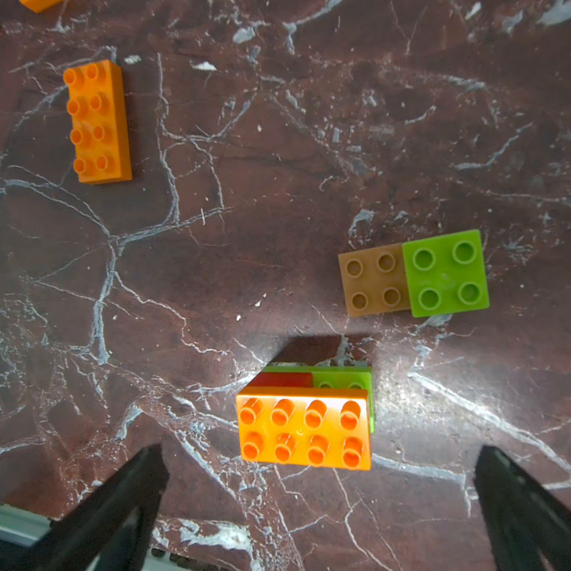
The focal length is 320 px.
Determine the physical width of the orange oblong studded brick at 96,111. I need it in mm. around 35 millimetres
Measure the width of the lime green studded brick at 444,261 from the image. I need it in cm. around 3.2 centimetres
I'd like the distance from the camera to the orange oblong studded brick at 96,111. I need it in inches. around 7.5 inches
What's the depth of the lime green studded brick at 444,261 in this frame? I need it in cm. around 13.9 centimetres
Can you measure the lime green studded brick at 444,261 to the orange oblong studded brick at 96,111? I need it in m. around 0.209 metres
